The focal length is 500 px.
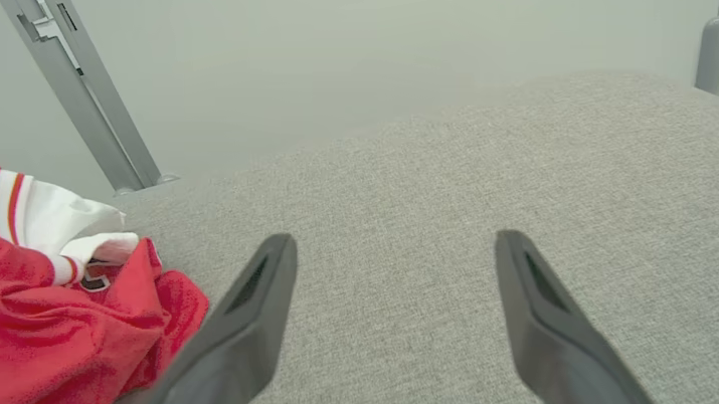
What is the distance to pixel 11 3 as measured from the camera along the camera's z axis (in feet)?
2.03

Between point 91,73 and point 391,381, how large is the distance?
0.65 meters

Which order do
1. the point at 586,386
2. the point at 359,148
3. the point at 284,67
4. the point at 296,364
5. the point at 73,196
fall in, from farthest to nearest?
1. the point at 284,67
2. the point at 359,148
3. the point at 73,196
4. the point at 296,364
5. the point at 586,386

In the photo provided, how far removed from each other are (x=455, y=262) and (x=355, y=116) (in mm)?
540

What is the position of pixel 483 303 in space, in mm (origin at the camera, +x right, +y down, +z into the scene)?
(59, 48, 233)

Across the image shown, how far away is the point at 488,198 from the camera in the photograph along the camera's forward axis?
0.988 feet

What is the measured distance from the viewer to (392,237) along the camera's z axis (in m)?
0.29

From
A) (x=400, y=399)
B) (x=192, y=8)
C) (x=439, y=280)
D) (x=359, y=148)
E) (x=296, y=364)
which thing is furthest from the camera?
(x=192, y=8)

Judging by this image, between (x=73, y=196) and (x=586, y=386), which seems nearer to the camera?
(x=586, y=386)

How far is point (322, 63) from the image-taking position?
724 mm

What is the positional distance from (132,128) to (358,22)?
35.8cm

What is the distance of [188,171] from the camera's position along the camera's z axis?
0.77 m

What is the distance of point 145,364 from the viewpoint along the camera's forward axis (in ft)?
0.73

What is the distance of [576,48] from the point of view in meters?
0.79

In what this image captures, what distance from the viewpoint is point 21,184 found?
0.932 ft

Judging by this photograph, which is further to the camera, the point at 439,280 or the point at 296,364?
the point at 439,280

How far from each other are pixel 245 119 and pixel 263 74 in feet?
0.24

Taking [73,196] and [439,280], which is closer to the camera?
[439,280]

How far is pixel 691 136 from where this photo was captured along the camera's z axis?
1.051 ft

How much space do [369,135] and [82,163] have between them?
0.52m

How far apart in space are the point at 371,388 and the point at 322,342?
36 mm

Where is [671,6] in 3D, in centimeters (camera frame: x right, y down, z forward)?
(50.6, -31.8, 78.2)

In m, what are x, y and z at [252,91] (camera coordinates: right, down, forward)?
(-0.154, -0.159, 0.726)
